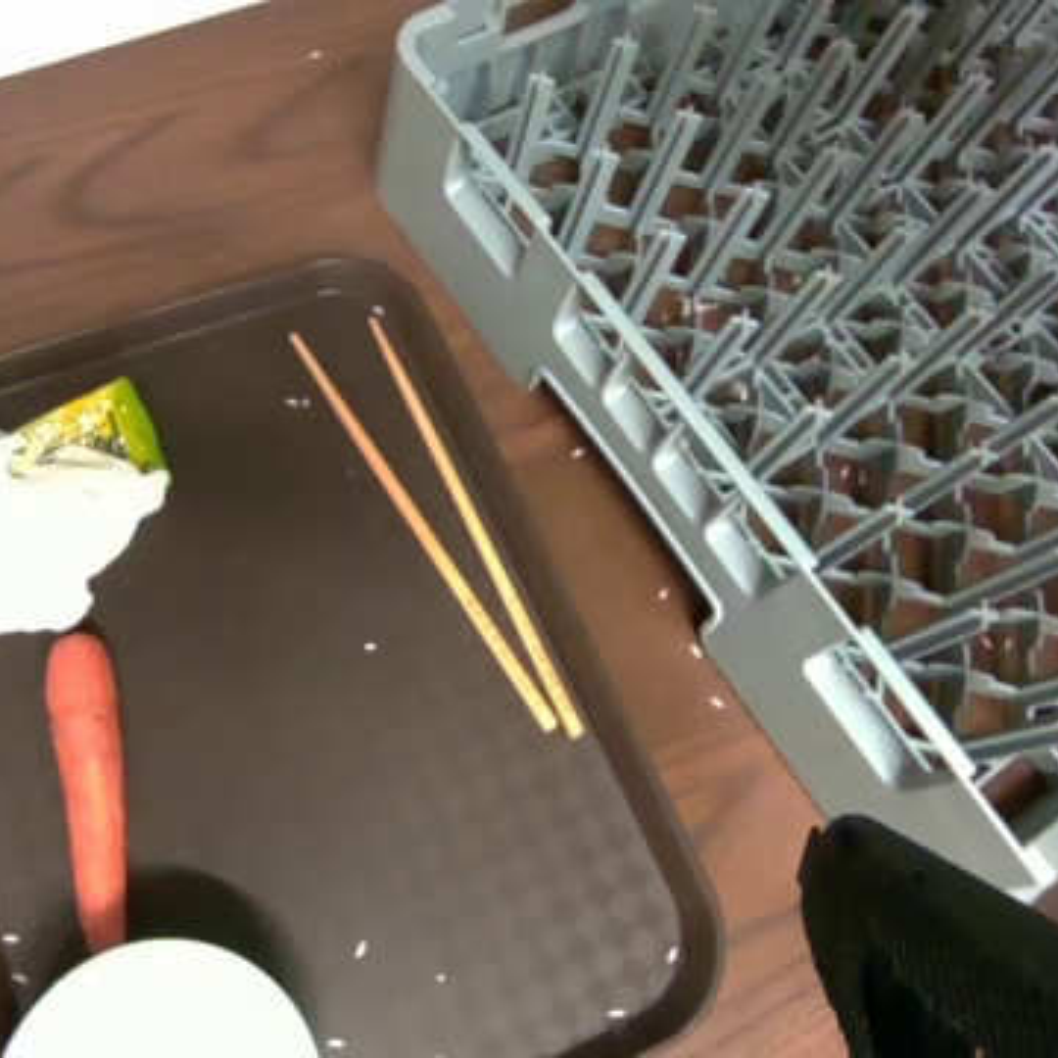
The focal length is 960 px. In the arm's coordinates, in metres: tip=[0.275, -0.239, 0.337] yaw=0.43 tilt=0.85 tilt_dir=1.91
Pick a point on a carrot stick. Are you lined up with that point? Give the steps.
Carrot stick: at (83, 706)
Spot straight below the gripper: (306, 906)
Offset right in the picture ≈ -0.098 m
Offset up in the picture ≈ 0.078 m
Picture right, in the arm's axes = (cos(yaw), sin(yaw)) = (cos(0.43), sin(0.43)) = (0.909, 0.417)
Picture up, in the arm's axes = (-sin(yaw), cos(yaw)) = (-0.417, 0.909)
Move = offset right × picture right + offset up × picture up = -0.098 × (0.909, 0.417) + 0.078 × (-0.417, 0.909) = (-0.122, 0.030) m
Target = tip + move = (0.275, -0.239) + (-0.122, 0.030) = (0.153, -0.209) m
Length of the move = √((-0.122)² + 0.030²) = 0.126 m
Lined up (within 0.02 m)? 0.126 ≥ 0.02, so no
